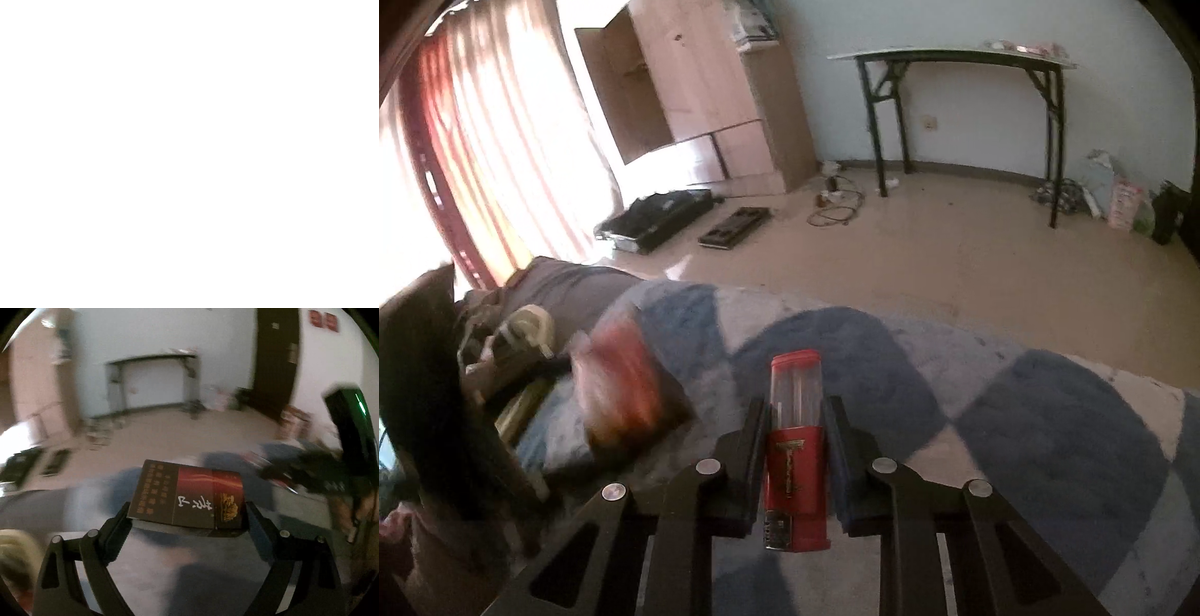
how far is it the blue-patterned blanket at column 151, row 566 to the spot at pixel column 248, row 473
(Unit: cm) 20.6 cm
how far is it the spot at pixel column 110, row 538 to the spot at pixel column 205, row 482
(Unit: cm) 8.0 cm
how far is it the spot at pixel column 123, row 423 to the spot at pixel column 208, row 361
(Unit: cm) 124.2 cm
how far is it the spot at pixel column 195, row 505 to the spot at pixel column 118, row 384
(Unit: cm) 175.5 cm
